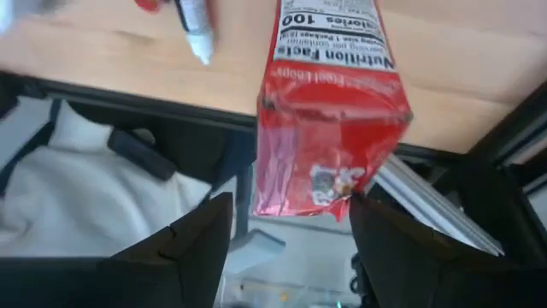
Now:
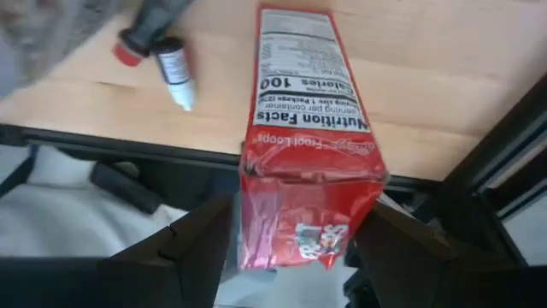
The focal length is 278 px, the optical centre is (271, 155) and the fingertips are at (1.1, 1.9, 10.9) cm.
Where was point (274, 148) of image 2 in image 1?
[294, 83]
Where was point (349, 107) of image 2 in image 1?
[376, 46]
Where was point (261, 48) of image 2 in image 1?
out of view
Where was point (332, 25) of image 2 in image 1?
out of view
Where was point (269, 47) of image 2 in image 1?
out of view
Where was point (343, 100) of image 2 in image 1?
[369, 39]
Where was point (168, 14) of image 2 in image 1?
out of view
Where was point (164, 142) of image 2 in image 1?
[180, 99]
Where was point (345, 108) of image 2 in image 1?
[371, 46]
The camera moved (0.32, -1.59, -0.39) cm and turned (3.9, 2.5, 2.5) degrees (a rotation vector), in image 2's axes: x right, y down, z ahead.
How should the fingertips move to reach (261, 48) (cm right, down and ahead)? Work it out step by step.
Same point in image 1: out of view, so can't triangulate
Depth: about 11.7 cm
Right of the camera = (x - centre x) * depth / focal length = (261 - 271) * 11.7 / 278 = -0.4 cm
Down from the camera = (y - centre y) * depth / focal length = (48 - 155) * 11.7 / 278 = -4.5 cm
Offset = (right, down, depth) - fingertips = (-0.4, -4.5, 11.7) - (1.1, 1.9, 10.9) = (-1.5, -6.4, 0.8) cm
Between the fingers? no
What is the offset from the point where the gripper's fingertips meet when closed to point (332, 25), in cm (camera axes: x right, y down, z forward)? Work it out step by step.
Same point in image 1: out of view, so can't triangulate
Depth: about 14.2 cm
Right of the camera = (x - centre x) * depth / focal length = (332 - 271) * 14.2 / 278 = 3.1 cm
Down from the camera = (y - centre y) * depth / focal length = (25 - 155) * 14.2 / 278 = -6.6 cm
Offset = (right, down, depth) - fingertips = (3.1, -6.6, 14.2) - (1.1, 1.9, 10.9) = (2.0, -8.5, 3.3) cm
Between the fingers? no
